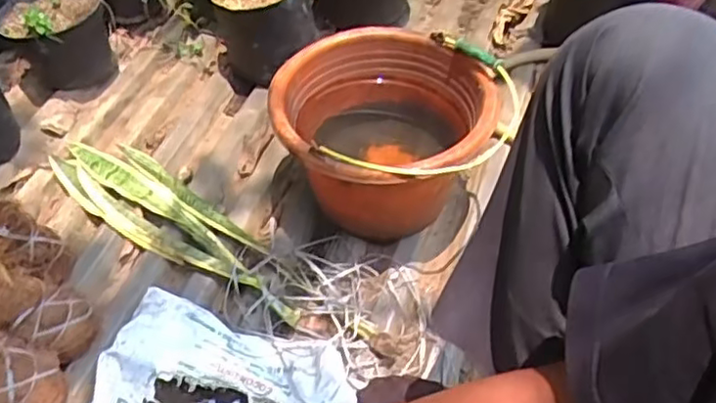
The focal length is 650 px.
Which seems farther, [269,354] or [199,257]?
[199,257]

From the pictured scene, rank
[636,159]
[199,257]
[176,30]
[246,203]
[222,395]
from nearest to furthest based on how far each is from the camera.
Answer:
[636,159], [222,395], [199,257], [246,203], [176,30]

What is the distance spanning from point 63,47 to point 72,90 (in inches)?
2.89

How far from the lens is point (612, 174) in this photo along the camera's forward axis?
1.256 feet

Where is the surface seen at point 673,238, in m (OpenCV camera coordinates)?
(0.181, 0.021, 0.375)

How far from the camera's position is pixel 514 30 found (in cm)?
116.5

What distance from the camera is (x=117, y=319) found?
82.7 cm

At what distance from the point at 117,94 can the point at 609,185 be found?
94.4 centimetres

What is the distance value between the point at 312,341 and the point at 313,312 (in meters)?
0.05

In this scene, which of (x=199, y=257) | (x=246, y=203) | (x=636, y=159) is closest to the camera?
(x=636, y=159)

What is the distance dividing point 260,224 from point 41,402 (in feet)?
1.15

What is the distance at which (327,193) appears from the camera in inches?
31.48

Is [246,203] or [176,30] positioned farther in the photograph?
[176,30]

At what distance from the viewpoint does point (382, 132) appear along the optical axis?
3.173 ft

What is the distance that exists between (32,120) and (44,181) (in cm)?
16.2

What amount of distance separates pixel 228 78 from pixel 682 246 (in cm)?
87.8

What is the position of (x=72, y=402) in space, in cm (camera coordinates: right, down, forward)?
(-33.1, 23.4, 75.6)

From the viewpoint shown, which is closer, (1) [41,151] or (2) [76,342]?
(2) [76,342]

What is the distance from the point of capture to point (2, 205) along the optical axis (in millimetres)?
753

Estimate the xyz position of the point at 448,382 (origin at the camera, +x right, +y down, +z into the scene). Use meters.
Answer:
(0.104, 0.209, 0.751)

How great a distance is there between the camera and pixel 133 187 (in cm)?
95.3

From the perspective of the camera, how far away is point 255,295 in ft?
2.66

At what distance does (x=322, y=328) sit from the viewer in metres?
0.77
